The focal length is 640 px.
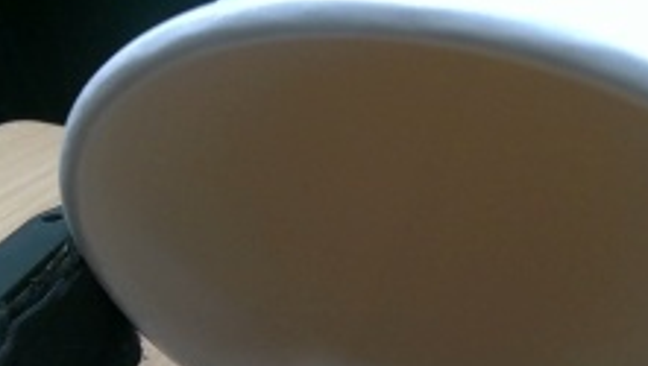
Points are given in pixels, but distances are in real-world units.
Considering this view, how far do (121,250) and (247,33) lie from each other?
38 mm

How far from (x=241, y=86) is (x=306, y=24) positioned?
12mm

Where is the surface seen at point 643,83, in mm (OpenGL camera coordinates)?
(22, 7, -43)

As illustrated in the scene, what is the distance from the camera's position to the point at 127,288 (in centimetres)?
8.2

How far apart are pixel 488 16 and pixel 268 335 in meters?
0.058

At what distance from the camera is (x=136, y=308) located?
0.276 feet

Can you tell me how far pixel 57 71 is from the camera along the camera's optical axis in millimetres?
1530

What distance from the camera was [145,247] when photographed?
0.079 meters

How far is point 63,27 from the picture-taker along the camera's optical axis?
1480 millimetres

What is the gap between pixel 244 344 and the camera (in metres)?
0.089

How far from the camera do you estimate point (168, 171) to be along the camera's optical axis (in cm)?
7.0

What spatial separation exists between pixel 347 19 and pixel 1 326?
0.175 ft

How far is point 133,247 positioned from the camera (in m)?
0.079

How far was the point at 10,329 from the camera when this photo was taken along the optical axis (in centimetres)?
7.3

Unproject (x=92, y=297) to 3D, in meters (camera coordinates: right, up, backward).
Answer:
(-0.031, -0.015, -0.086)

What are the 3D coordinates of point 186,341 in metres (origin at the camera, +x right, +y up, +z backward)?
(-0.019, -0.022, -0.087)
